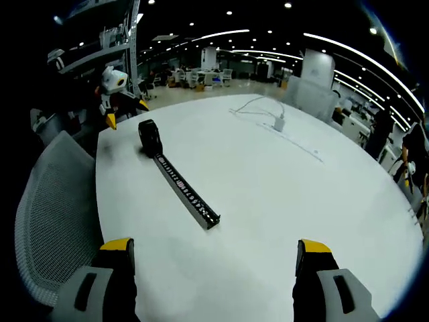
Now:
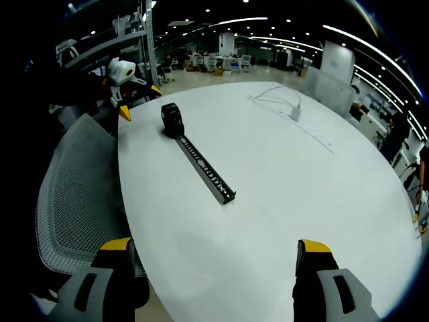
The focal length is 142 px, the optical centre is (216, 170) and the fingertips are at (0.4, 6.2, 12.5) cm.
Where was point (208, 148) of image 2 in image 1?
[188, 167]
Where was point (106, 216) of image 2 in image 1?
[84, 245]
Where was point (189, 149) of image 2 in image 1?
[167, 170]
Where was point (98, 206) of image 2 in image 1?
[75, 234]
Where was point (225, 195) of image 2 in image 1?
[208, 219]
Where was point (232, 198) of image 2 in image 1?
[216, 222]
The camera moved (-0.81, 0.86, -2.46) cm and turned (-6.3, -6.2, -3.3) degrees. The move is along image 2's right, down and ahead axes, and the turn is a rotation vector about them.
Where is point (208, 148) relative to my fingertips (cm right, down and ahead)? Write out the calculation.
Same point in image 1: (188, 167)
Lens distortion: small
With the camera's turn undone = (188, 167) rotated by (6.3, 6.2, 3.3) degrees = (204, 150)
Shift in x = 204 - 208 = -4 px, too small to triangulate
Estimated depth ≈ 33.0 cm
Right of the camera ≈ -2.0 cm
Down from the camera ≈ -5.2 cm
From the fingertips = (right, down, depth) - fingertips = (-2.0, -5.2, 33.0) - (0.4, 6.2, 12.5) = (-2.4, -11.4, 20.5) cm
Between the fingers? no
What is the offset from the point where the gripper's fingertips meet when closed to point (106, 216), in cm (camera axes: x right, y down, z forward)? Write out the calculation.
Same point in image 1: (84, 245)
Lens distortion: too large to triangulate
Estimated depth ≈ 19.1 cm
Right of the camera ≈ -20.1 cm
Down from the camera ≈ 8.3 cm
From the fingertips = (right, down, depth) - fingertips = (-20.1, 8.3, 19.1) - (0.4, 6.2, 12.5) = (-20.5, 2.1, 6.6) cm
Between the fingers? no
